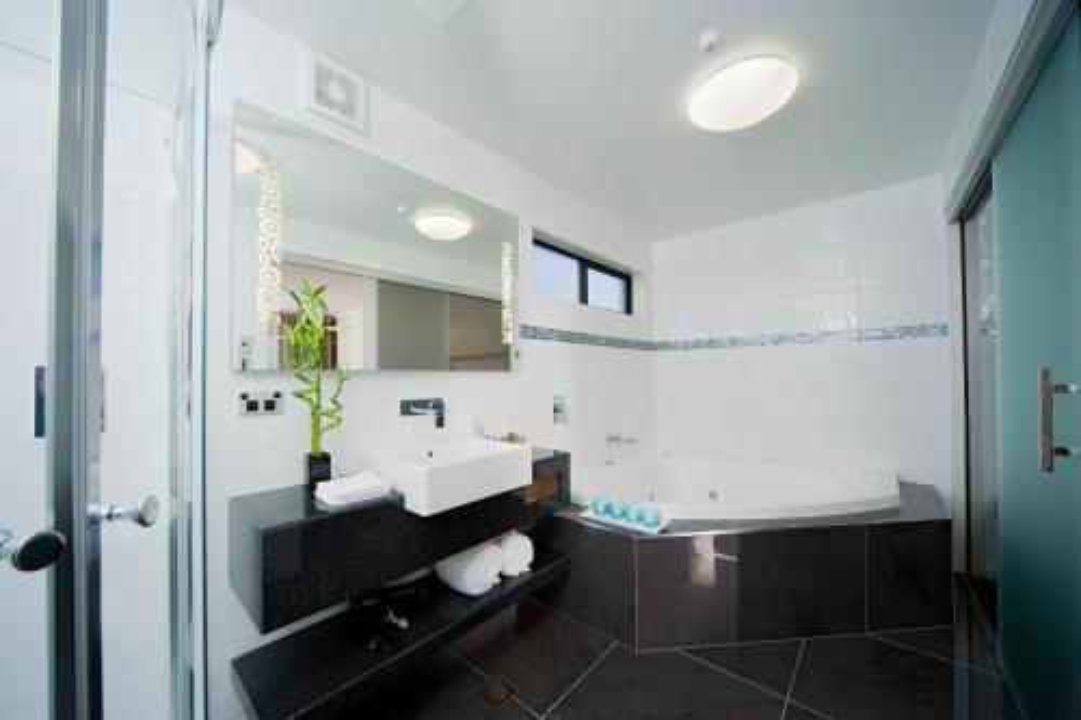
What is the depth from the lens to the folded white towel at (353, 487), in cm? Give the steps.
Opposite edges: (315, 499), (389, 481)
True size across the line of sight ≈ 23.4 cm
Apparent size = √((389 − 315)² + (499 − 481)²) = 76 px
Focal length ≈ 390 px
Distance = focal length × true size / apparent size = 390 × 23.4 / 76 = 120.1 cm
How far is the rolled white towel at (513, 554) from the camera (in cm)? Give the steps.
Opposite edges: (514, 531), (514, 577)
True size across the line of sight ≈ 19.6 cm
Apparent size = 577 − 531 = 46 px
Distance = focal length × true size / apparent size = 390 × 19.6 / 46 = 166.2 cm
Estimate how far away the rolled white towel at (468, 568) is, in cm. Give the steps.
Opposite edges: (437, 577), (501, 550)
True size across the line of sight ≈ 27.1 cm
Apparent size = √((501 − 437)² + (577 − 550)²) = 69 px
Distance = focal length × true size / apparent size = 390 × 27.1 / 69 = 153.2 cm
